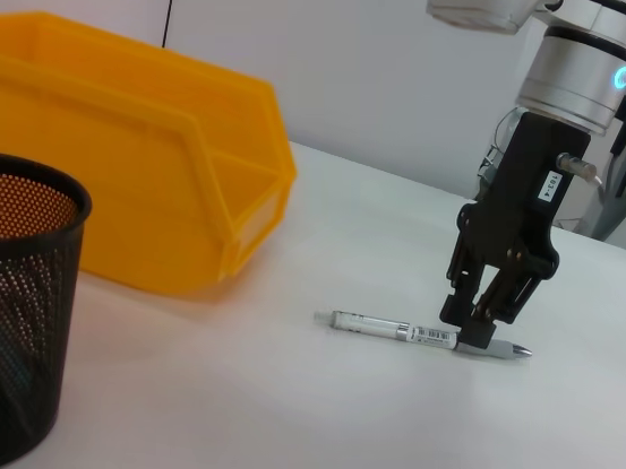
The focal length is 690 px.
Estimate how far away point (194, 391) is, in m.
0.348
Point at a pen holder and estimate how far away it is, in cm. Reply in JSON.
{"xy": [25, 301], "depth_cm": 25.6}
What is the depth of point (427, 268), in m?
0.559
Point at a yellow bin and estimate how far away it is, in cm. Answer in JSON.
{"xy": [134, 174], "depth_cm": 38.3}
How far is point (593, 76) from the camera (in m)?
0.354
